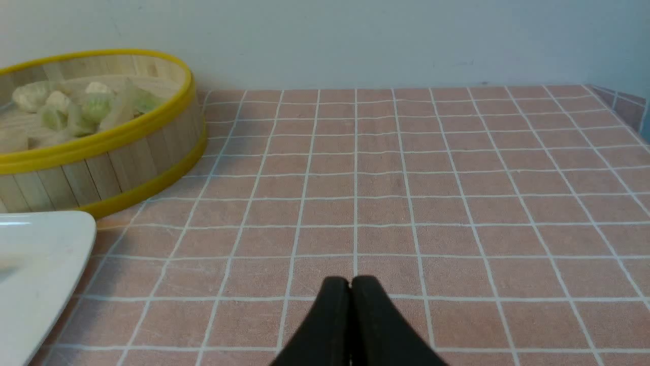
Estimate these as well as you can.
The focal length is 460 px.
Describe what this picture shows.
A dark gripper points over a brownish-pink tiled surface with pale grid lines, with a yellow-rimmed round container holding pale green items and part of a white dish at the left.

how far the surface at <22, 256> from the basket at <96, 168>
~8.5 cm

Is the surface at <259, 192> further away from the camera than the surface at <375, 55>? Answer yes or no.
no

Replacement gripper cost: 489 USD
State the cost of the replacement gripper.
The replacement gripper costs 489 USD.

So which is further, the surface at <479, 141> or the surface at <325, 229>?
the surface at <479, 141>

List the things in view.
Round yellow-rimmed container, pale green items, white dish, tiled surface, dark gripper

How far off is the basket at <96, 168> from whoever took this picture?
~37.7 cm

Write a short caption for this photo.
Yellow-rimmed round container on a tiled surface

